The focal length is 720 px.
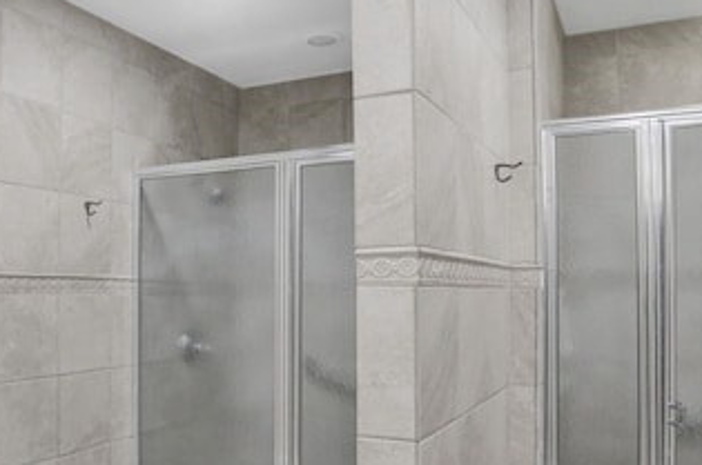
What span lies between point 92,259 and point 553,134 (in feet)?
5.69

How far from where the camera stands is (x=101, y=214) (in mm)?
2798

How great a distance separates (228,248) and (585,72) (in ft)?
5.62

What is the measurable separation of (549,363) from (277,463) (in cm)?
106

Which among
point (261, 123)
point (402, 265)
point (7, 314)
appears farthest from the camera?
point (261, 123)

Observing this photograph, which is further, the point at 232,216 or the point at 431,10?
the point at 232,216

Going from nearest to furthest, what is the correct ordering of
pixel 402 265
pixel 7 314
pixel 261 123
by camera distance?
pixel 402 265, pixel 7 314, pixel 261 123

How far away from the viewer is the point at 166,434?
2880 millimetres

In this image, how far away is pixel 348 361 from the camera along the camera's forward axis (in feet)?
8.63

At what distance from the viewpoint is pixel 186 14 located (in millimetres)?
2907

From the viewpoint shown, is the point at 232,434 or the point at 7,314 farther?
the point at 232,434

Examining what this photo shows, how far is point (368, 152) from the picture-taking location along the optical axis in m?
1.59

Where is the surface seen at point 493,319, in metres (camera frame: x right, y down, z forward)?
(0.41, 0.26, 2.20)

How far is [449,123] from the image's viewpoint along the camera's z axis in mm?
1789

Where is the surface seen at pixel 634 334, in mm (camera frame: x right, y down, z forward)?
(856, 326, 2372)

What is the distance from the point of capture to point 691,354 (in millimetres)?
2327

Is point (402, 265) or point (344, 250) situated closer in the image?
point (402, 265)

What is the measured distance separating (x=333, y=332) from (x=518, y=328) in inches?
25.5

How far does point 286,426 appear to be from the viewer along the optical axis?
269 cm

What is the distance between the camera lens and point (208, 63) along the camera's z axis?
3.52m

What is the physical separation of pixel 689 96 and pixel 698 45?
21 cm

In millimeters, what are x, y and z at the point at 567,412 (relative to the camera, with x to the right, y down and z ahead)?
(676, 585, 2399)

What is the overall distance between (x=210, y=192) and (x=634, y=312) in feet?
5.19
